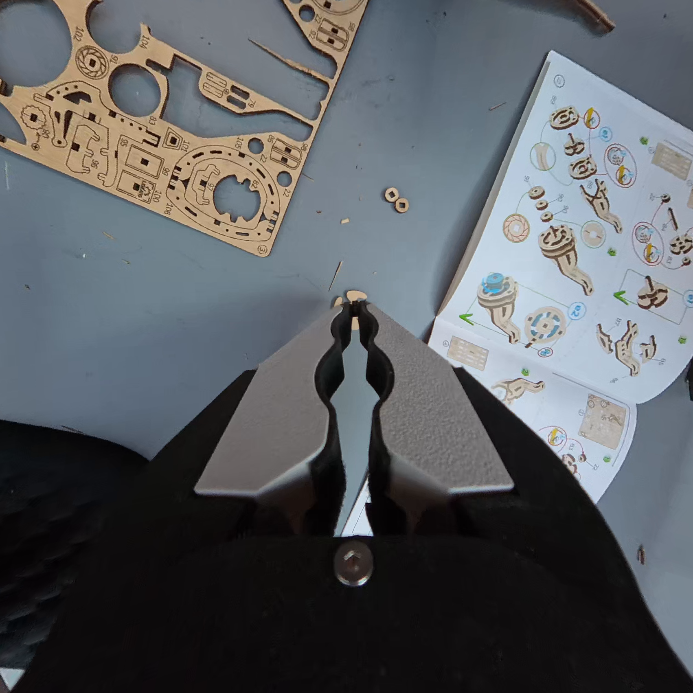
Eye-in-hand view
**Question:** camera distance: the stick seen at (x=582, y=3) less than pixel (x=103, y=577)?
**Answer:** no

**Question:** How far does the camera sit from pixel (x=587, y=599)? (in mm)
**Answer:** roughly 49 millimeters

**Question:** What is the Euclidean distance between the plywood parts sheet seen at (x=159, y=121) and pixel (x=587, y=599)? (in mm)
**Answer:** roughly 220 millimeters

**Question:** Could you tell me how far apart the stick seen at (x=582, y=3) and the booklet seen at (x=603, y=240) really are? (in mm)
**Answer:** roughly 124 millimeters

